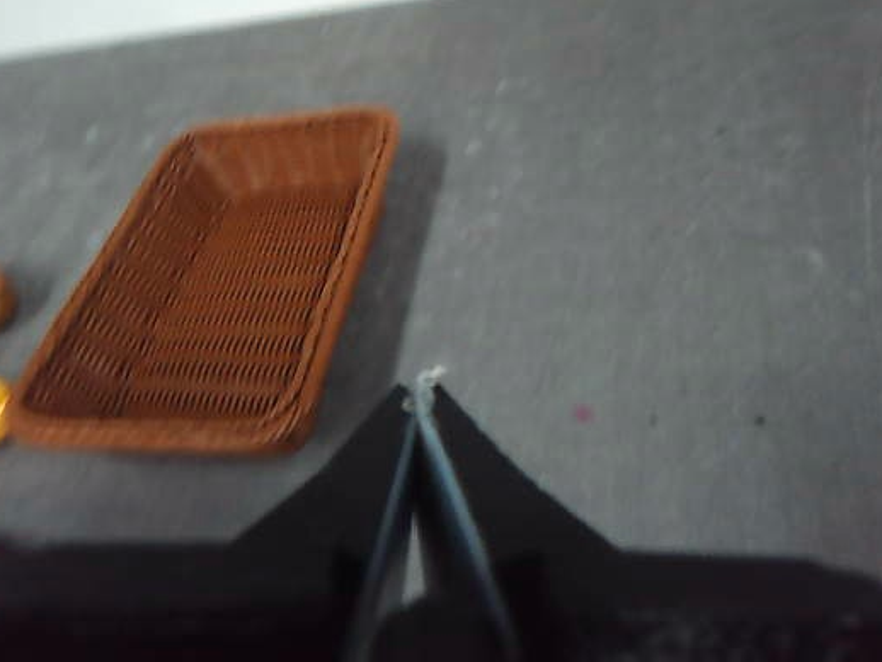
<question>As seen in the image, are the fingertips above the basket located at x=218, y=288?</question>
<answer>No.</answer>
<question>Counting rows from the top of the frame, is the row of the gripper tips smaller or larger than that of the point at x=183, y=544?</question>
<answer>Smaller.</answer>
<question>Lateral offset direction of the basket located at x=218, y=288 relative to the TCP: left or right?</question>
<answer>Left.</answer>
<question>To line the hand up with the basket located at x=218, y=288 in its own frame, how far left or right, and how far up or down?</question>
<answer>Left: 149 millimeters, down: 153 millimeters.</answer>
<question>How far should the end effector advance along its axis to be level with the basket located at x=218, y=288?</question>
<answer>391 millimeters.</answer>
